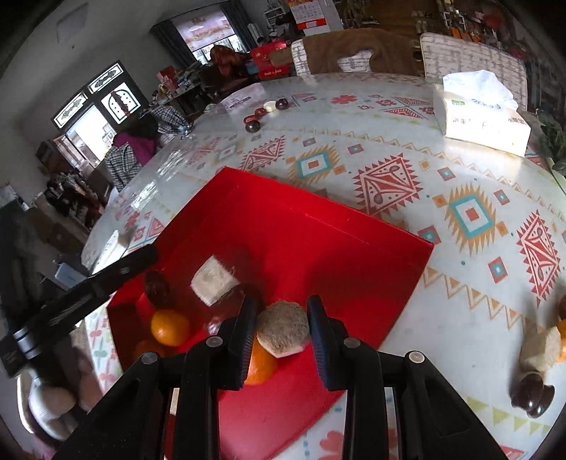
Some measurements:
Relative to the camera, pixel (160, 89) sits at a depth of three hundred centimetres.
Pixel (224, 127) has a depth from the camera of forty-four centimetres.
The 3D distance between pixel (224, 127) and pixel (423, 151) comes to forty-two centimetres.
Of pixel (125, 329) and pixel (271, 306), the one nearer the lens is pixel (271, 306).
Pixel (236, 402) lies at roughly thirteen centimetres from the camera.
